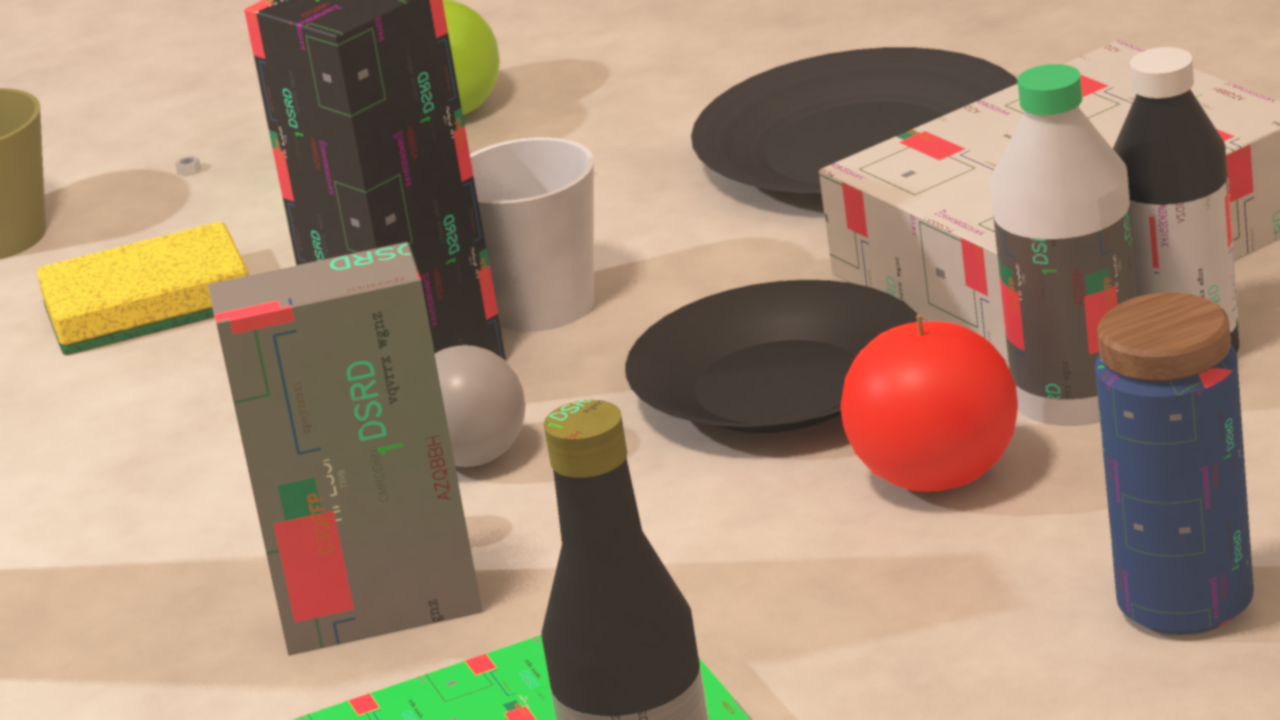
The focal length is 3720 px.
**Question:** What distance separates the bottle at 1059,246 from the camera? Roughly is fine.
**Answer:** 6 ft.

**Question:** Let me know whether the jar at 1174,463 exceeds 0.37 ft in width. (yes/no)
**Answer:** No.

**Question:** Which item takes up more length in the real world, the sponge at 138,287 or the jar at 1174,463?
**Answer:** The jar.

